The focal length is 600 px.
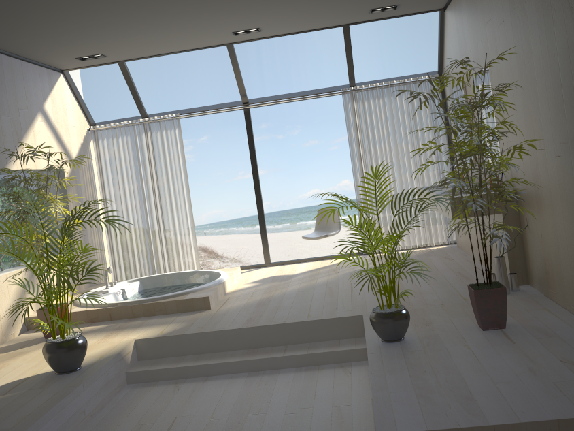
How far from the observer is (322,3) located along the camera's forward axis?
18.9ft

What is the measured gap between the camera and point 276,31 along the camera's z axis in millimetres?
6681

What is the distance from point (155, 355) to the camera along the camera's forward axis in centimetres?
488

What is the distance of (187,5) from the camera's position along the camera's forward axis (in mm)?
5250

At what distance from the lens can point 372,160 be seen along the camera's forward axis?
7407 mm

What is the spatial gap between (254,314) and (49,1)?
304 centimetres

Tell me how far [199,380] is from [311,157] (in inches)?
541

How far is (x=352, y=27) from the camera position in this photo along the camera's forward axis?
683 inches

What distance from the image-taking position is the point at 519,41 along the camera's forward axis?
4.23 metres

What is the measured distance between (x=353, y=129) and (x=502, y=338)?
166 inches

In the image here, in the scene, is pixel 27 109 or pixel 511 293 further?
pixel 27 109

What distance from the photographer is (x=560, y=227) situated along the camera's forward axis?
3986 millimetres

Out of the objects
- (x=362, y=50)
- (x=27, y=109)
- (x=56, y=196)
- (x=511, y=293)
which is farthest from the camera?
(x=362, y=50)

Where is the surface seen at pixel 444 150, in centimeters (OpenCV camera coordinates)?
(193, -80, 736)

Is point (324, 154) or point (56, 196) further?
point (324, 154)

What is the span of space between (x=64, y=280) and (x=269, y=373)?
1592 mm

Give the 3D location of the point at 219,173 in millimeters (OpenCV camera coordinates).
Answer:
(-2001, -1230, 17736)

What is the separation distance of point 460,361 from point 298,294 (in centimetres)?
255

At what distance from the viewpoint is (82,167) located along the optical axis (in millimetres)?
7442

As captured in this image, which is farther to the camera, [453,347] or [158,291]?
[158,291]

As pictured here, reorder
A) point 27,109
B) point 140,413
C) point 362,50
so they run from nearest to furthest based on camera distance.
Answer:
point 140,413 < point 27,109 < point 362,50

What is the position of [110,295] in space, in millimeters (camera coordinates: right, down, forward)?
(-1889, 855, 6481)

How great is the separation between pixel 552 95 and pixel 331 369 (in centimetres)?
236
